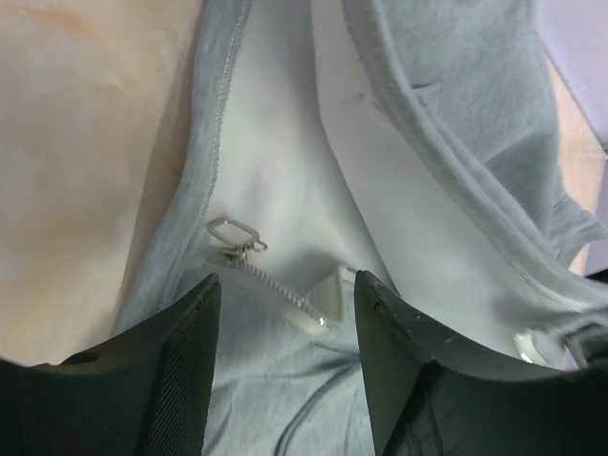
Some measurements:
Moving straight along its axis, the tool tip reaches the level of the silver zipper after 1.3 in.
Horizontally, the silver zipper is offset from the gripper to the left.
